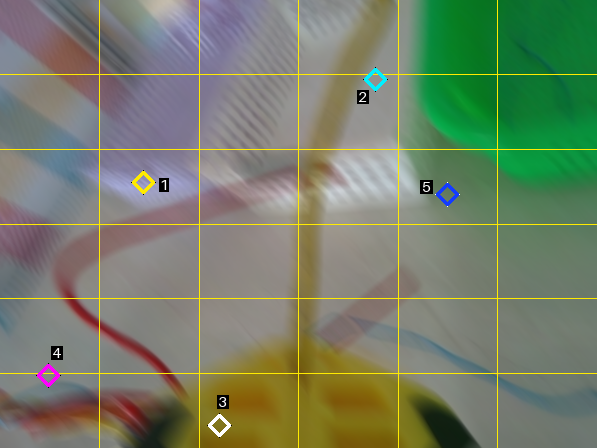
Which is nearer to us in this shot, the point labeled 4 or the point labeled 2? Looks like the point labeled 2.
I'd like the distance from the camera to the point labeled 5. Somewhere near 29.5 centimetres.
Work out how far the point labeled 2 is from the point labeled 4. Roughly 54.0 centimetres in a straight line.
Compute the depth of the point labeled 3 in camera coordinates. About 5.9 centimetres from the camera.
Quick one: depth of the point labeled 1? That's 47.9 centimetres.
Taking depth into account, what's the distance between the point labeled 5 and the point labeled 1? Somewhere around 37.2 centimetres.
